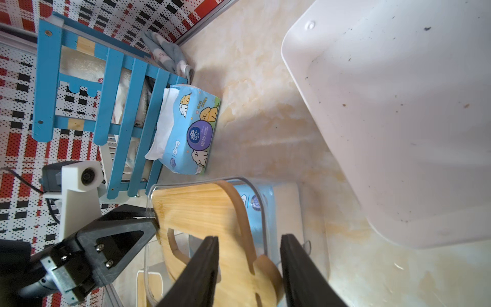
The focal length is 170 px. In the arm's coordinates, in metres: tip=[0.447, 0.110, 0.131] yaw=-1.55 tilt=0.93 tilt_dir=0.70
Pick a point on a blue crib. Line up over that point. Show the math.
Blue crib: at (60, 31)
Going straight down, the gripper lands at: (249, 248)
Error right in the image: about -0.260 m
Error up in the image: about 0.228 m
Image right, in the arm's axes = (cos(yaw), sin(yaw)) = (cos(-1.55), sin(-1.55)) = (0.021, -1.000)
Image up, in the arm's axes = (-sin(yaw), cos(yaw)) = (1.000, 0.021)
Move = error right * image right + error up * image up = -0.260 * (0.021, -1.000) + 0.228 * (1.000, 0.021) = (0.223, 0.265) m
New position = tip + move = (0.447, 0.110) + (0.223, 0.265) = (0.670, 0.375) m
Distance to move = sqrt(0.223^2 + 0.265^2) = 0.346 m
Already lined up (within 0.02 m)? 0.346 >= 0.02, so no
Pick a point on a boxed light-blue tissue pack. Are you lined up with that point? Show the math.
Boxed light-blue tissue pack: at (186, 123)
Going straight down, the gripper lands at: (249, 248)
Error right in the image: about -0.178 m
Error up in the image: about 0.129 m
Image right, in the arm's axes = (cos(yaw), sin(yaw)) = (cos(-1.55), sin(-1.55)) = (0.021, -1.000)
Image up, in the arm's axes = (-sin(yaw), cos(yaw)) = (1.000, 0.021)
Move = error right * image right + error up * image up = -0.178 * (0.021, -1.000) + 0.129 * (1.000, 0.021) = (0.125, 0.181) m
New position = tip + move = (0.447, 0.110) + (0.125, 0.181) = (0.572, 0.291) m
Distance to move = sqrt(0.125^2 + 0.181^2) = 0.220 m
Lined up (within 0.02 m)? 0.220 >= 0.02, so no
